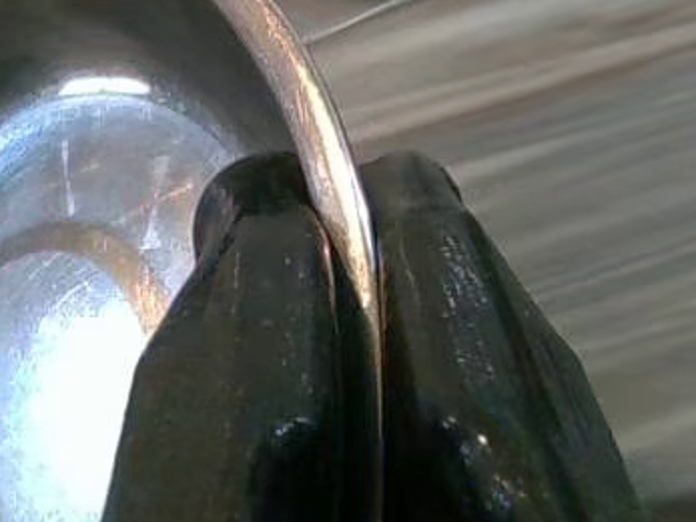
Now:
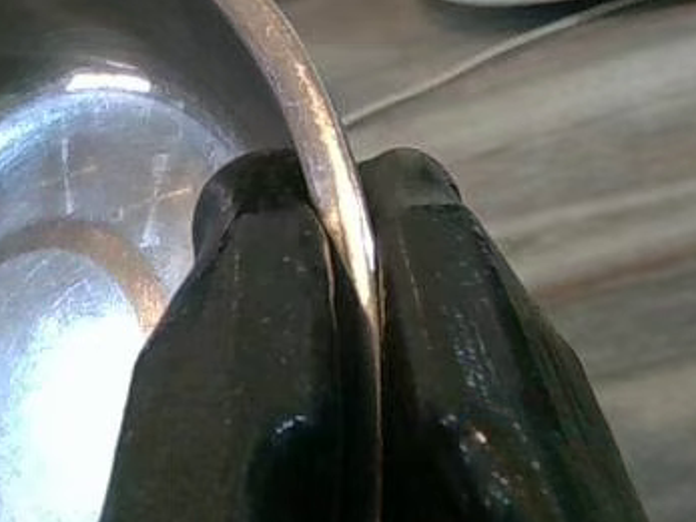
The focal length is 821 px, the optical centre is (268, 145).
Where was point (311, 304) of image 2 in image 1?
on the gripper
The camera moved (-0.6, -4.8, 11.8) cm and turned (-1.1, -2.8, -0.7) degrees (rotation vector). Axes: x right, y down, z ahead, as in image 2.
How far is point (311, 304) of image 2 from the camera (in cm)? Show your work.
In image 1: it moves with the camera, so can't triangulate
Depth ≈ 6.7 cm
